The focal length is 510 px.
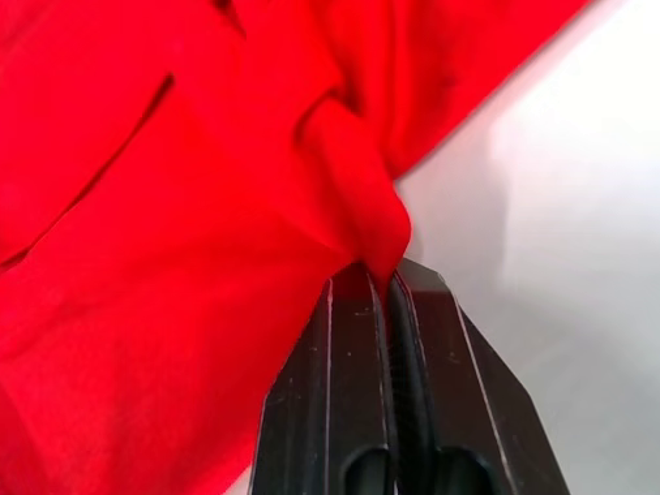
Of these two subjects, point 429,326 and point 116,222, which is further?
point 116,222

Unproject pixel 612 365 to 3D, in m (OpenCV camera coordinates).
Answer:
(0.047, 0.020, 0.084)

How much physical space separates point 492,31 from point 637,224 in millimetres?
43

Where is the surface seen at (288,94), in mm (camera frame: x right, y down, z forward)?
(-8, -30, 97)

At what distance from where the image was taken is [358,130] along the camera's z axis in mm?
93

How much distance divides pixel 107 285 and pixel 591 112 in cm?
11.9

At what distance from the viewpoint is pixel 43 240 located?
14.8 cm

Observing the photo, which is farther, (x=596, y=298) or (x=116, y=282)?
(x=116, y=282)

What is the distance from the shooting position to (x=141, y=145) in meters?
0.138

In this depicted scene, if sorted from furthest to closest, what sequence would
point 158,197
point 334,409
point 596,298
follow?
1. point 158,197
2. point 596,298
3. point 334,409

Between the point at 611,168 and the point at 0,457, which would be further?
the point at 0,457

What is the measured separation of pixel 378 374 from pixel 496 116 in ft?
0.200

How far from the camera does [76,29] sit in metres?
0.156

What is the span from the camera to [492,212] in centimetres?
9.8

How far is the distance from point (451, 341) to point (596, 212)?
43 mm

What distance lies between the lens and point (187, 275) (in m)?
0.122

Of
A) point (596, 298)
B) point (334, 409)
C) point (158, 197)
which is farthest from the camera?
point (158, 197)

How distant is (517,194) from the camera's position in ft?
0.317

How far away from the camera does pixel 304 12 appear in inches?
3.94

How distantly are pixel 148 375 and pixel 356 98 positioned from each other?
78 millimetres

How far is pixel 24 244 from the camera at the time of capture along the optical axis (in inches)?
6.01

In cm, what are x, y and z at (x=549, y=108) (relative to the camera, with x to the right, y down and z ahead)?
(4.3, -2.7, 9.6)
